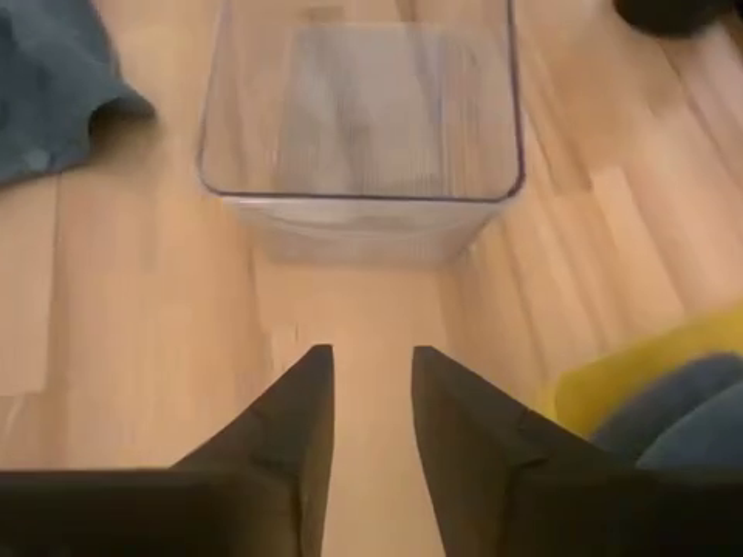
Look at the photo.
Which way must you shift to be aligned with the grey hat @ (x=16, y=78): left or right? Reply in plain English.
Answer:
Compared with the jaws, the grey hat @ (x=16, y=78) is off to the left.
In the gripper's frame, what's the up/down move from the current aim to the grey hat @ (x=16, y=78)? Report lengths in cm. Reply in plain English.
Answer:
Looking through the wrist camera, the vertical separation between the gripper's forward line and the grey hat @ (x=16, y=78) is 6.7 centimetres up.
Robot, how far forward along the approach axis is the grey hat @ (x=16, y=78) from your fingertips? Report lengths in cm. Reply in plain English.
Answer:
Depth-wise, along the approach, the grey hat @ (x=16, y=78) lies in front of the fingers by 28.1 centimetres.
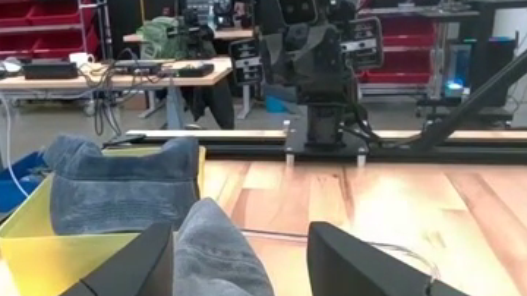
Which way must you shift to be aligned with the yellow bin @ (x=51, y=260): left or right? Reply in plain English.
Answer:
Compared with the jaws, the yellow bin @ (x=51, y=260) is off to the left.
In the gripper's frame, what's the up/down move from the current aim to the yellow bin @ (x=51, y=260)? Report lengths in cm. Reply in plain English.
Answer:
Looking through the wrist camera, the vertical separation between the gripper's forward line and the yellow bin @ (x=51, y=260) is 16.5 centimetres down.
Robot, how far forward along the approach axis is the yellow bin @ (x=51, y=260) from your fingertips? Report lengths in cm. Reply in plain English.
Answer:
Depth-wise, along the approach, the yellow bin @ (x=51, y=260) lies in front of the fingers by 26.4 centimetres.
